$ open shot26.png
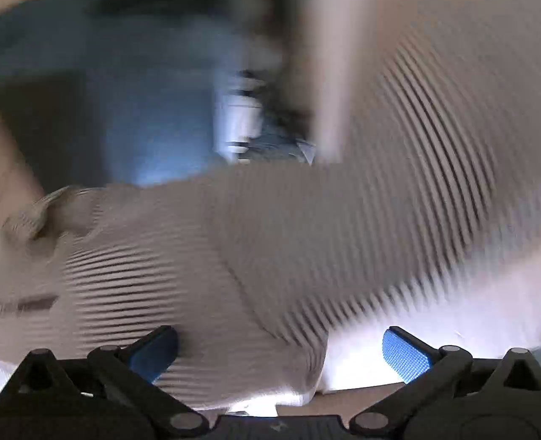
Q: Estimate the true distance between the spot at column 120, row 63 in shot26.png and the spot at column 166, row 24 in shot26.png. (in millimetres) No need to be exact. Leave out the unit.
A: 78
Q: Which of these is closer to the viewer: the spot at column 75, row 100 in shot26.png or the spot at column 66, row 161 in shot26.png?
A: spot at column 75, row 100 in shot26.png
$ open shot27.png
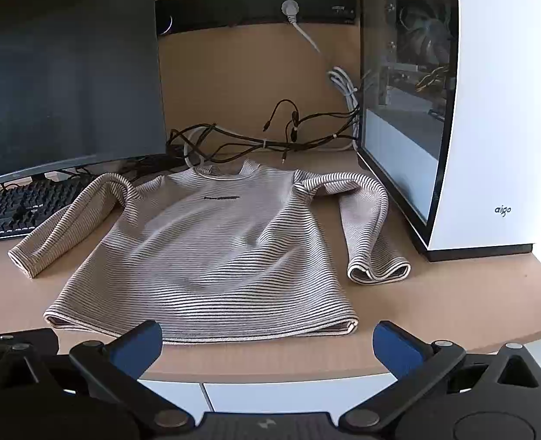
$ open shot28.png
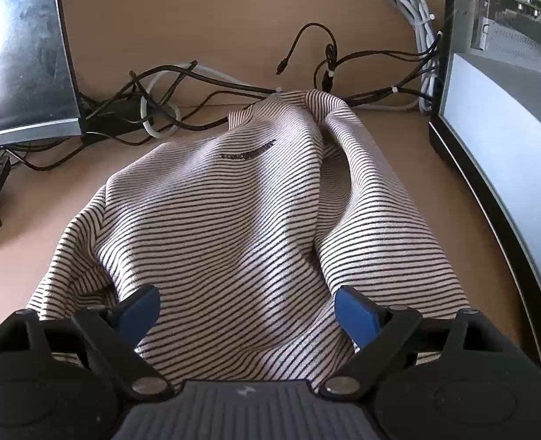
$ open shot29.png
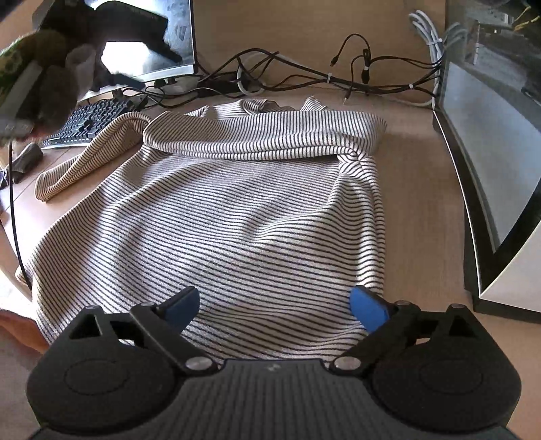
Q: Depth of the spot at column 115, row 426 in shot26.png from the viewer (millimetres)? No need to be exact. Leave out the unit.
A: 46
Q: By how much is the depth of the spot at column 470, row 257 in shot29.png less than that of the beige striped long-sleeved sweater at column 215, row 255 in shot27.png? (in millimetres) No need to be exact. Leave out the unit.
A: 238
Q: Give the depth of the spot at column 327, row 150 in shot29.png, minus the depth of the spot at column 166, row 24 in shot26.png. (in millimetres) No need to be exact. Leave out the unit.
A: -51
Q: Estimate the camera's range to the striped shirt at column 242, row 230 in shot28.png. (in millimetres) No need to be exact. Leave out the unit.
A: 225
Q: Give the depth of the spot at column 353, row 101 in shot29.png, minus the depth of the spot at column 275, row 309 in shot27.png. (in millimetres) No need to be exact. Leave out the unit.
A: 71
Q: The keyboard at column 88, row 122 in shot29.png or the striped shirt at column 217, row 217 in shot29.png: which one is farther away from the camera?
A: keyboard
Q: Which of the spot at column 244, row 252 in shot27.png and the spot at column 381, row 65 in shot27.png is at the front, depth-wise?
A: spot at column 244, row 252 in shot27.png
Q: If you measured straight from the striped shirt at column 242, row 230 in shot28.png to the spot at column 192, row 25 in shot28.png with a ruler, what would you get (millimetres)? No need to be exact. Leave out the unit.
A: 304
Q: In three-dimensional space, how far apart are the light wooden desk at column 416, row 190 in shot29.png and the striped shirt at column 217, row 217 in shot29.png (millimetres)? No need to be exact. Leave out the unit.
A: 201
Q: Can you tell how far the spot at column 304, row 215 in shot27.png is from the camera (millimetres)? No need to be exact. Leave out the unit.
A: 449
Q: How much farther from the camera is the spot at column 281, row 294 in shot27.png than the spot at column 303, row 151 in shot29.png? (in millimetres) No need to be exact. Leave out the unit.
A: 88
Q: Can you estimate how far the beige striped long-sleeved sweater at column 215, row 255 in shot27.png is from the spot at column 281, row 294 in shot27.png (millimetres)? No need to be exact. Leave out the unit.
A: 108
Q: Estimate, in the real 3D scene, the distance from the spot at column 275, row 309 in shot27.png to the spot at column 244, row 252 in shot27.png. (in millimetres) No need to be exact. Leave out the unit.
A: 97
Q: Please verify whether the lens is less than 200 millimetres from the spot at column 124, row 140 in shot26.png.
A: No
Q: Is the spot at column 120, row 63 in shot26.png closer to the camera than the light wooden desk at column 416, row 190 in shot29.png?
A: No
